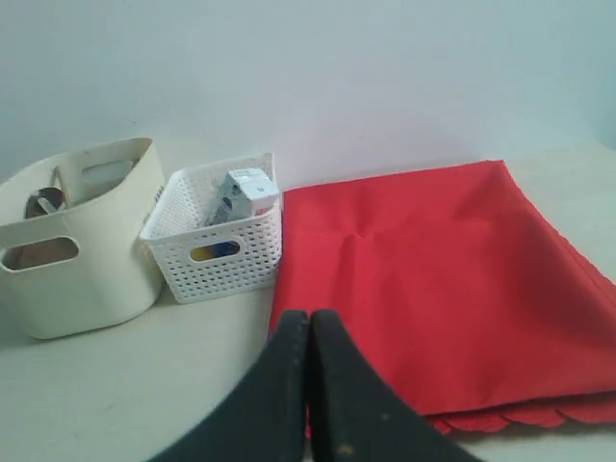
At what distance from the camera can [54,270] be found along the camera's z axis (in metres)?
0.473

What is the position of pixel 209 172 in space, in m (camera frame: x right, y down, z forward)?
(-0.137, -0.056, 0.672)

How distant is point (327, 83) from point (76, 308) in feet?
1.345

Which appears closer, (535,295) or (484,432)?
(484,432)

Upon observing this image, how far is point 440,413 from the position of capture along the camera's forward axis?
13.14 inches

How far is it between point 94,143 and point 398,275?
1.503ft

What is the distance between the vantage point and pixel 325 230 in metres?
0.586

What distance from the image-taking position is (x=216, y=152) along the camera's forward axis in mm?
678

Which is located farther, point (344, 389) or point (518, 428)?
point (518, 428)

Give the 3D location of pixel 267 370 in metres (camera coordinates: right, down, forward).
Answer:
(-0.007, 0.029, 0.086)

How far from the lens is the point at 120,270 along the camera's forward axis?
0.491m

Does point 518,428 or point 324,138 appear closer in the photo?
point 518,428

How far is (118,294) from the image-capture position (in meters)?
0.498

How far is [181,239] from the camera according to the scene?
0.486 metres

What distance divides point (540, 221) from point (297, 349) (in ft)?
1.533

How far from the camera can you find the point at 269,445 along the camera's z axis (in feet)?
0.209

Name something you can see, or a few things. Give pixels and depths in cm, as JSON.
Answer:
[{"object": "cream bin", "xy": [83, 260], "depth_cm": 47.1}, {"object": "basket", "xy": [221, 260], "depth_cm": 50.4}, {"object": "red cloth", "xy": [433, 279], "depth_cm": 46.8}]

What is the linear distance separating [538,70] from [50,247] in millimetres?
642
